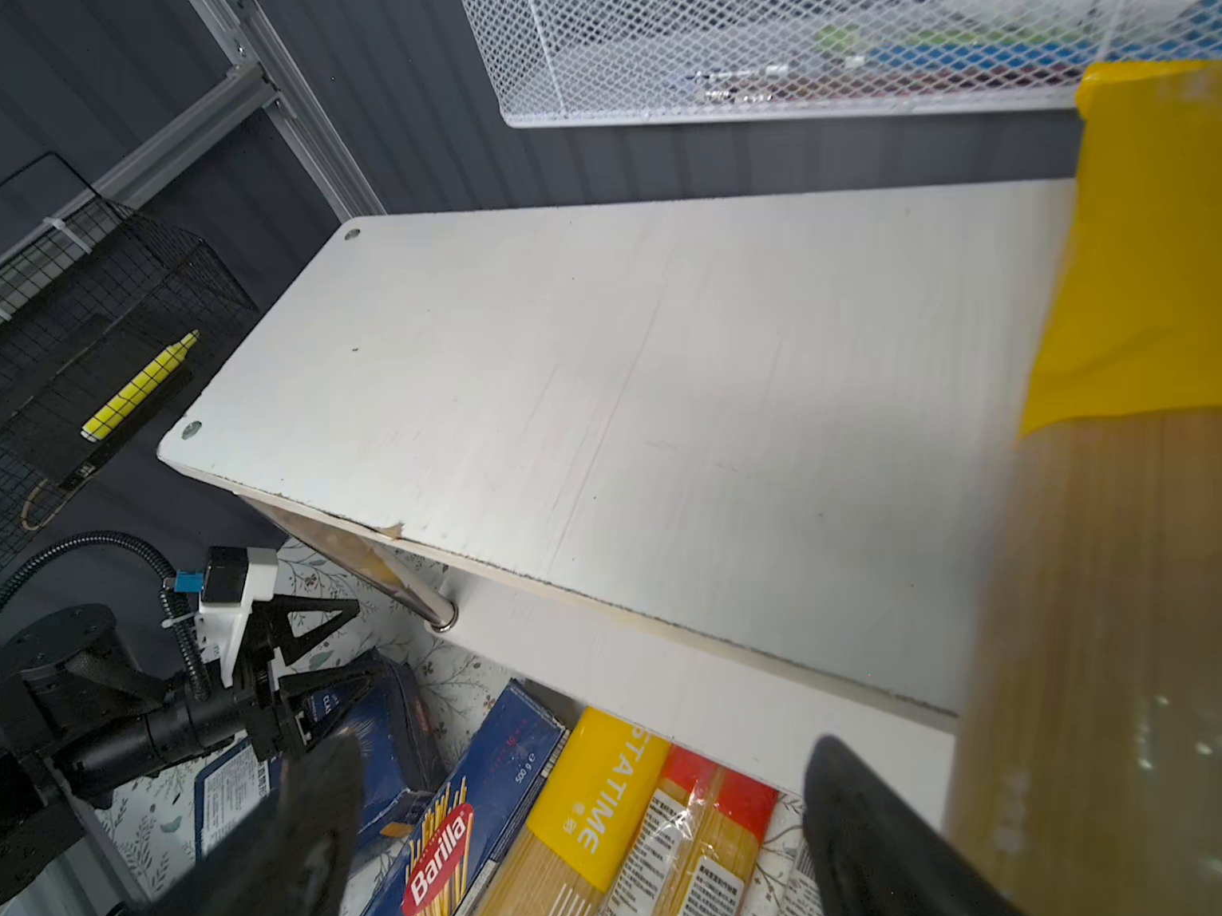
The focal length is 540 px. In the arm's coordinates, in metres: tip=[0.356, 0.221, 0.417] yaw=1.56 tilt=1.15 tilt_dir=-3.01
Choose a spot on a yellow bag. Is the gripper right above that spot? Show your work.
Yellow bag: at (1214, 304)
Where the gripper would land: (735, 872)
Offset right in the image ≈ 0.156 m
Offset up in the image ≈ 0.089 m
Image right, in the arm's axes = (cos(yaw), sin(yaw)) = (cos(1.56), sin(1.56)) = (0.011, 1.000)
Image up, in the arm's axes = (-sin(yaw), cos(yaw)) = (-1.000, 0.011)
Move = offset right × image right + offset up × image up = 0.156 × (0.011, 1.000) + 0.089 × (-1.000, 0.011) = (-0.087, 0.157) m
Target = tip + move = (0.356, 0.221) + (-0.087, 0.157) = (0.269, 0.378) m
Length of the move = √((-0.087)² + 0.157²) = 0.179 m
Lined up (within 0.02 m)? 0.179 ≥ 0.02, so no
